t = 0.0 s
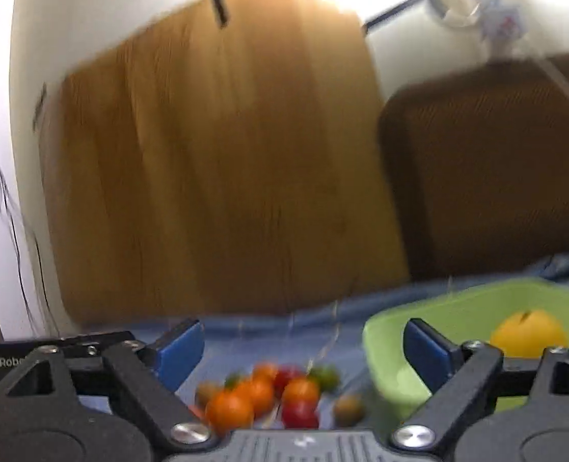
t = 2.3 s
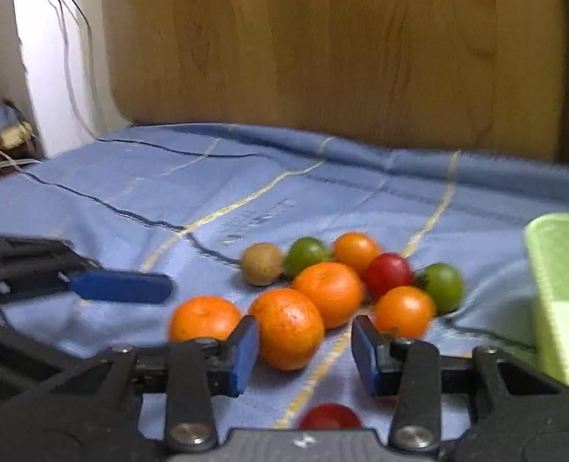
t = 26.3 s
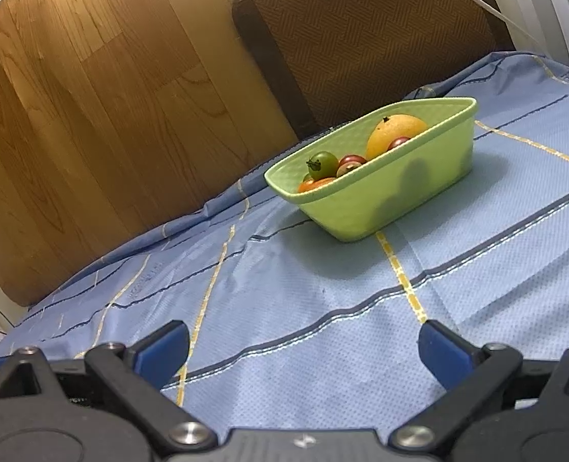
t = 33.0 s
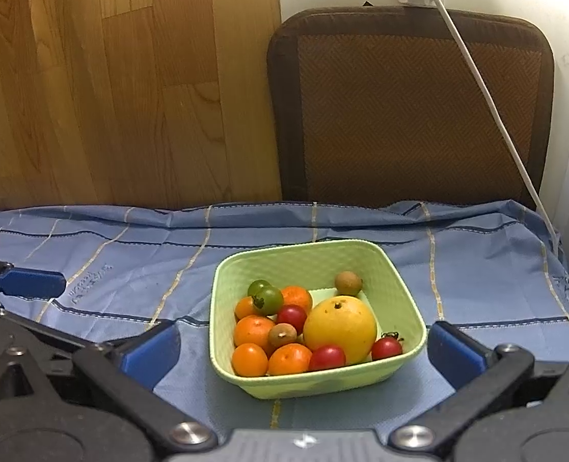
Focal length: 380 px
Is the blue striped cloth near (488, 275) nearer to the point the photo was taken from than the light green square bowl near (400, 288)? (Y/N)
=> N.
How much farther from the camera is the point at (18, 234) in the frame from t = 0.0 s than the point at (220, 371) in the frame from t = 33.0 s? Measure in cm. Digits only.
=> 48.7
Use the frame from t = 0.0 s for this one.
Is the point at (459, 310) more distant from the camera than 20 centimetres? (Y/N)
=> Y.
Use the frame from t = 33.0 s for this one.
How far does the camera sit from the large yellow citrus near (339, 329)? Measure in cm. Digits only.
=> 28.3
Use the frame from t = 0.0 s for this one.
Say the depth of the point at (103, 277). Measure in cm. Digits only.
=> 65.5
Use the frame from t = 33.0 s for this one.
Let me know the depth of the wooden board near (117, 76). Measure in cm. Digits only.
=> 47.6
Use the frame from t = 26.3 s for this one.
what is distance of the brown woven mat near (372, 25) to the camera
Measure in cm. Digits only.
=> 46.2
